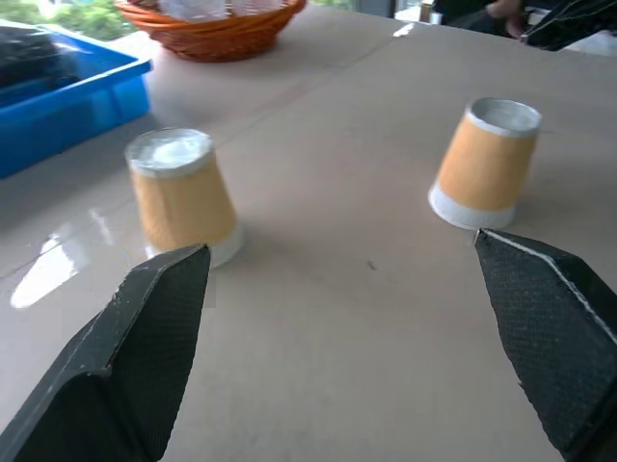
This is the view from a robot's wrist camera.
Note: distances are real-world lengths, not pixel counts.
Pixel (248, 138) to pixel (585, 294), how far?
37.4 centimetres.
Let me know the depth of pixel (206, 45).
51.7 centimetres.
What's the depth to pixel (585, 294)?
6.5 centimetres.
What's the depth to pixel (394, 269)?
26.7 centimetres.
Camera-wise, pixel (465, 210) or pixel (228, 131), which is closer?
Pixel (465, 210).
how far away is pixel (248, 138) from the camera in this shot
40.4 centimetres.
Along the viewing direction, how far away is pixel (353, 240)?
28.9 centimetres.
